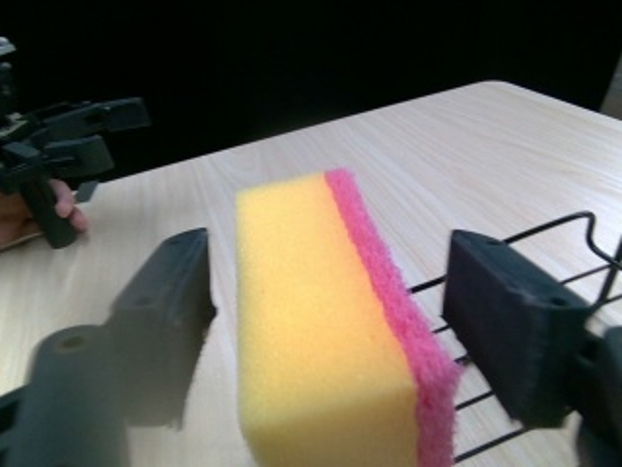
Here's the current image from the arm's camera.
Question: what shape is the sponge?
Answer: a rectangular block

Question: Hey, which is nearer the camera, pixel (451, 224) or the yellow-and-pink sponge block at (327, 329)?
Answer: The yellow-and-pink sponge block at (327, 329).

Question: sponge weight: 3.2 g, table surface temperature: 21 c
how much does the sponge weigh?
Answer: the sponge weighs 3.2 g.

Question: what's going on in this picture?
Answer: a yellow and pink sponge sits between two dark gripper fingers above a light wooden table, with a black wire rack on the right and another gripper-like device with a hand near it on the left.

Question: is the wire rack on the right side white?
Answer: no, it's black

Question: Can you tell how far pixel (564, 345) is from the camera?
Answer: ~7.1 cm.

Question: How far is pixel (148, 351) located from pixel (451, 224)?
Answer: ~28.4 cm.

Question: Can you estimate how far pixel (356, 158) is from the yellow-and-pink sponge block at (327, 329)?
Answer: ~37.2 cm.

